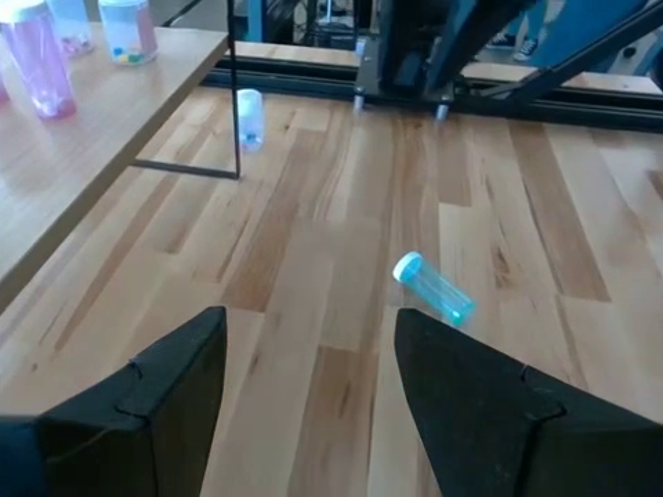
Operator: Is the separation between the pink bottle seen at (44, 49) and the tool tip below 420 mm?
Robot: yes
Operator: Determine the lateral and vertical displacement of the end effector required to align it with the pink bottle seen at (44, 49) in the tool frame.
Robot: left 139 mm and up 77 mm
